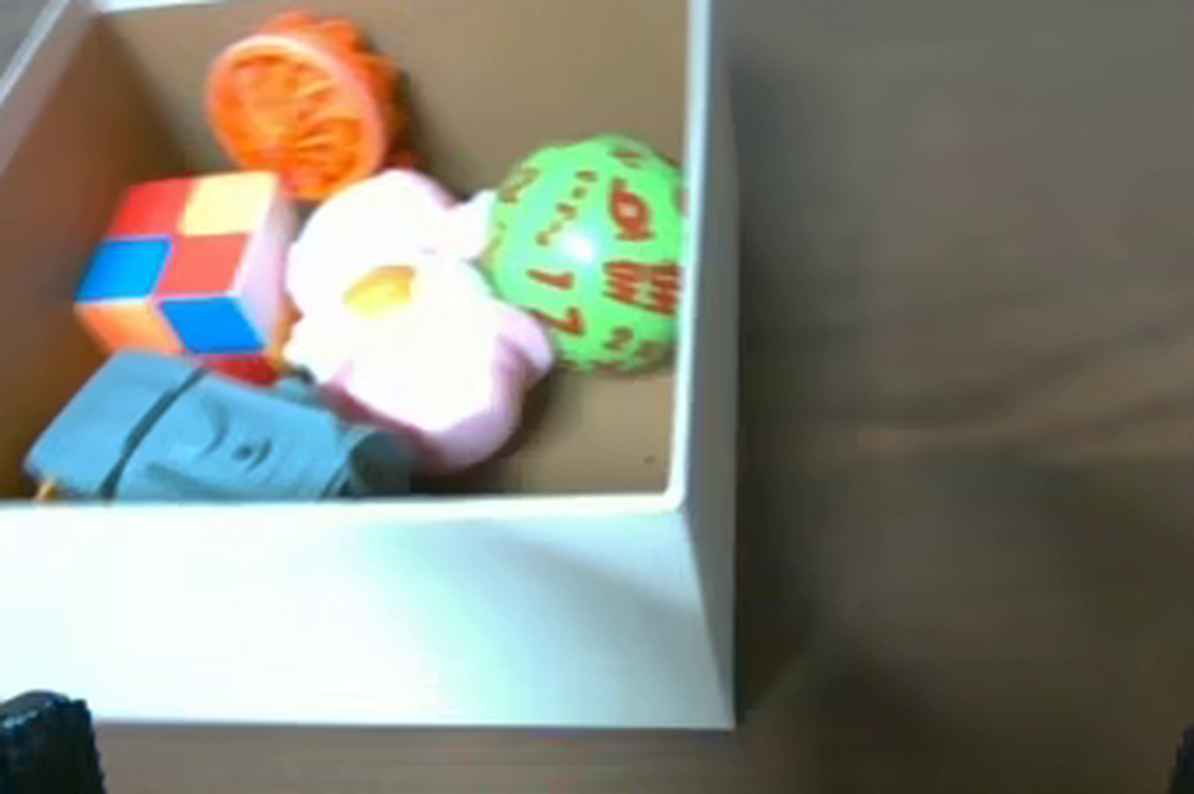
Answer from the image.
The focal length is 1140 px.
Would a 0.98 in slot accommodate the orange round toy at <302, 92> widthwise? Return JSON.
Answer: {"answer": false}
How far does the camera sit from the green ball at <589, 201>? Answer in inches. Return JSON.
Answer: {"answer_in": 11.4}
